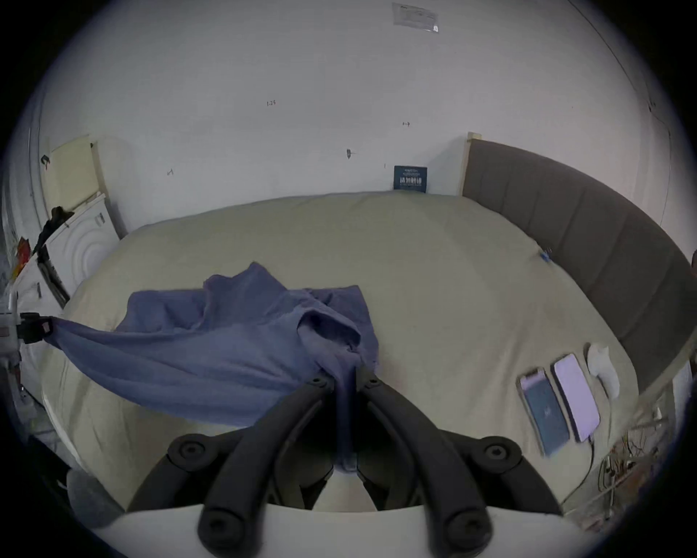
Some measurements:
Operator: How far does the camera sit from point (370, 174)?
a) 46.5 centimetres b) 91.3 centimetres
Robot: b
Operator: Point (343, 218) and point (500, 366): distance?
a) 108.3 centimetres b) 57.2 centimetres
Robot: b
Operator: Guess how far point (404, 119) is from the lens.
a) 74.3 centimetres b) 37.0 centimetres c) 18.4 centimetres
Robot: a
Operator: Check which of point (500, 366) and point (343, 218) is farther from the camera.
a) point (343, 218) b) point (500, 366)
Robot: a
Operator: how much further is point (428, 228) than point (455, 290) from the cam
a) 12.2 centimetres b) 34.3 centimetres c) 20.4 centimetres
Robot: c
